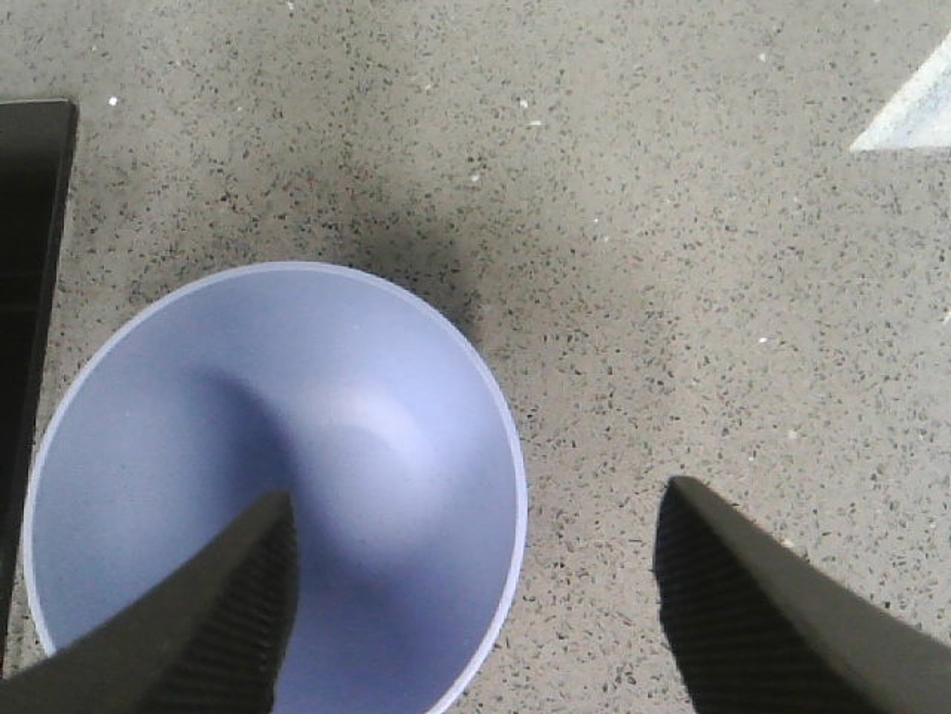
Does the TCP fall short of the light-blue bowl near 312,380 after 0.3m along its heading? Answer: No
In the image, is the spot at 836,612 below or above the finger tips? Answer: Below
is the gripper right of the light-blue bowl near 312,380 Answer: Yes
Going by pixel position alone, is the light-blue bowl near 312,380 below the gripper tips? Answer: No
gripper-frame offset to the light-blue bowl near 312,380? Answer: Left 0.062m, then down 0.039m, then forward 0.155m
